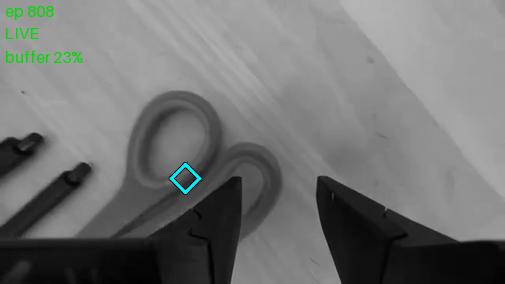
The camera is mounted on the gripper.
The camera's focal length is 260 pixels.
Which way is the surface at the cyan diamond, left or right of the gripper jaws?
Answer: Left
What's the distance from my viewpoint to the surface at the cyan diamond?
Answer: 11.5cm
